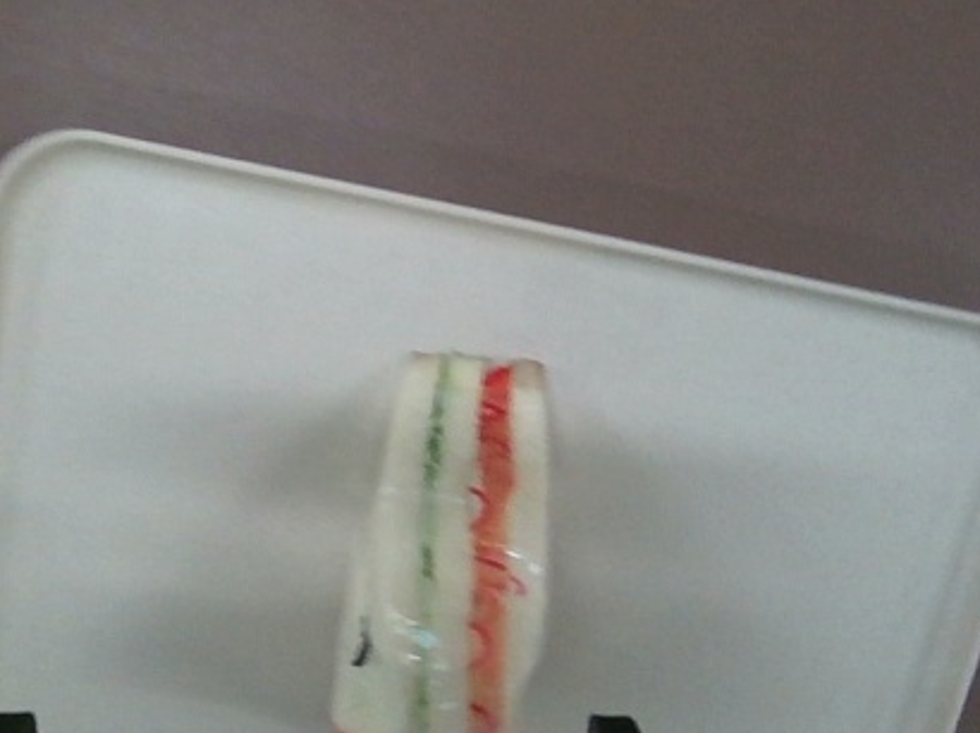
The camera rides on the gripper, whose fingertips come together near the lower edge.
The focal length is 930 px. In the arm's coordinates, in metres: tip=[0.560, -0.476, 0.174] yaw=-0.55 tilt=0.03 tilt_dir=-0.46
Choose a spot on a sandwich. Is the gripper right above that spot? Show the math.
Sandwich: pixel (441, 586)
Going straight down, the gripper lands at: (339, 497)
Gap right in the picture ≈ 0.031 m
Gap up in the picture ≈ -0.012 m
Picture right, in the arm's axes = (cos(yaw), sin(yaw)) = (cos(-0.55), sin(-0.55)) = (0.853, -0.523)
Picture up, in the arm's axes = (-sin(yaw), cos(yaw)) = (0.523, 0.853)
Move = gap right × picture right + gap up × picture up = 0.031 × (0.853, -0.523) + (-0.012) × (0.523, 0.853) = (0.020, -0.026) m
Target = tip + move = (0.560, -0.476) + (0.020, -0.026) = (0.580, -0.502) m
Distance to move = √(0.020² + (-0.026)²) = 0.033 m
Lined up (within 0.02 m)? 0.033 ≥ 0.02, so no
